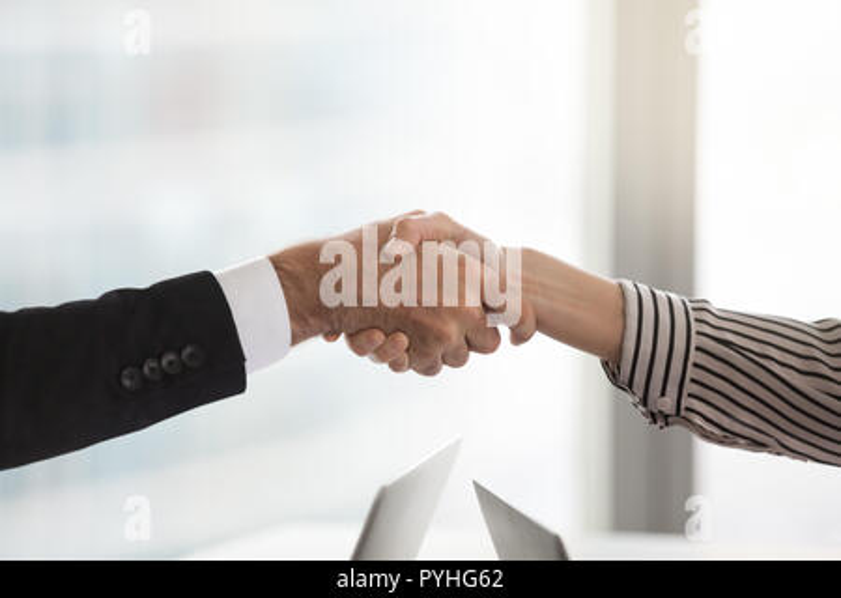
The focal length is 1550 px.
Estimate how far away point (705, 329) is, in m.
2.007
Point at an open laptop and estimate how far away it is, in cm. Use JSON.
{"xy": [406, 511], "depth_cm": 155.9}
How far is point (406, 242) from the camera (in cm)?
213.5
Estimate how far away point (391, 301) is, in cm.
214.5
